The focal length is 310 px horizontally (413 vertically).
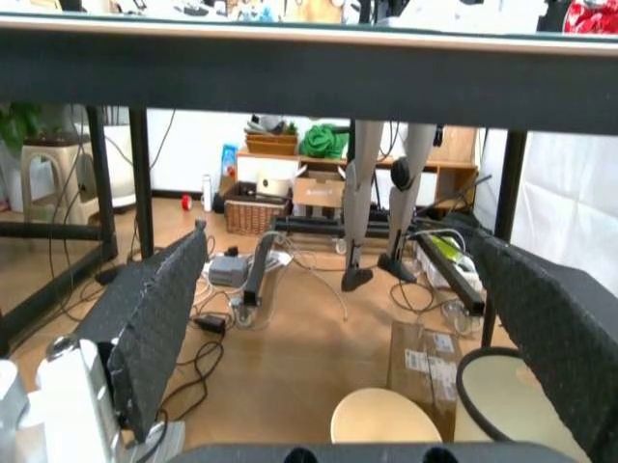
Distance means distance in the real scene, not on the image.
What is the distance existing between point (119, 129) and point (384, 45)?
2.579 metres

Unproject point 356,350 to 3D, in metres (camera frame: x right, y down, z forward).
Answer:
(0.200, 0.364, 1.287)

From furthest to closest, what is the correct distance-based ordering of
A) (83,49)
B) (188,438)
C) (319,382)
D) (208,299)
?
(208,299), (319,382), (188,438), (83,49)

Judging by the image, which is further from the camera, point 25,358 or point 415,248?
point 415,248

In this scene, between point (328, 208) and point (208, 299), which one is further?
point (328, 208)

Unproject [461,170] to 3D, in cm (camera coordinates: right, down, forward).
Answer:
(118.3, -36.4, 241.3)

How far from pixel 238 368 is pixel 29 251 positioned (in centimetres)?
155.6

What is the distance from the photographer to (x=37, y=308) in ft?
4.214

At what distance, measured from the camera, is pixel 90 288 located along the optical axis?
1514mm

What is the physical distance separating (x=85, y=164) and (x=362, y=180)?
77.17 inches

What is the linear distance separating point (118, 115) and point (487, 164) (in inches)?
111.56

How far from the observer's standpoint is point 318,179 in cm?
220.3

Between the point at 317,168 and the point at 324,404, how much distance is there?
5.089 feet

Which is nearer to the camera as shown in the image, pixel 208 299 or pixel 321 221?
pixel 208 299

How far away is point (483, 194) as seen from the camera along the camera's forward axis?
7.501ft

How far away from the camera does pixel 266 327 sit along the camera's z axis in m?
1.372

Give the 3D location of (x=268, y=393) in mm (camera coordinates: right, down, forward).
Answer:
(-137, 417, 1079)

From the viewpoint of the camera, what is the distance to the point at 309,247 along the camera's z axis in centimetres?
208.5

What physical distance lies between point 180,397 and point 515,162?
1.197 m

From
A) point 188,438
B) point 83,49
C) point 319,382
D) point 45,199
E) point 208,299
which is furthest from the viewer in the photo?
point 45,199

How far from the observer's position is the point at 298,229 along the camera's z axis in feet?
6.559

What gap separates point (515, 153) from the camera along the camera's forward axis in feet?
3.015

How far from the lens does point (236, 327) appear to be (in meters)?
1.359
